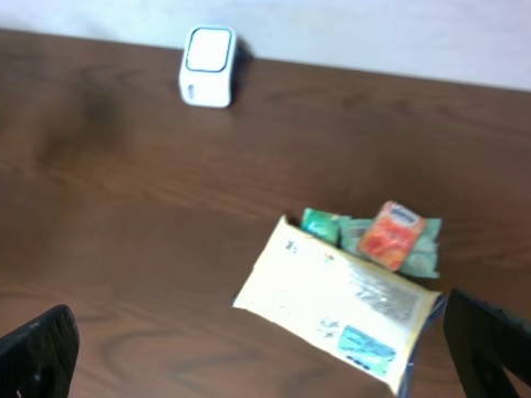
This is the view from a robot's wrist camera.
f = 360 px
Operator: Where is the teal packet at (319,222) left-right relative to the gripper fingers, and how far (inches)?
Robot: right: 3.6 inches
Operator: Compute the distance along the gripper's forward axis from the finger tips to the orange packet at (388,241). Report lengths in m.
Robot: 0.299 meters
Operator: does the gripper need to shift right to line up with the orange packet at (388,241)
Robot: yes
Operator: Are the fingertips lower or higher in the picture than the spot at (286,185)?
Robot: lower
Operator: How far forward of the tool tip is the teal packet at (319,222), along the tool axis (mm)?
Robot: 365 millimeters
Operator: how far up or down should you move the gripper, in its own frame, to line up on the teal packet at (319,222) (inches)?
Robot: down: 6.5 inches
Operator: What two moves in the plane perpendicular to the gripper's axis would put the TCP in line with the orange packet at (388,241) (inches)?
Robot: right: 6.4 inches, down: 6.1 inches
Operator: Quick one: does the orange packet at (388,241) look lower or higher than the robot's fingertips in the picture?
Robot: higher
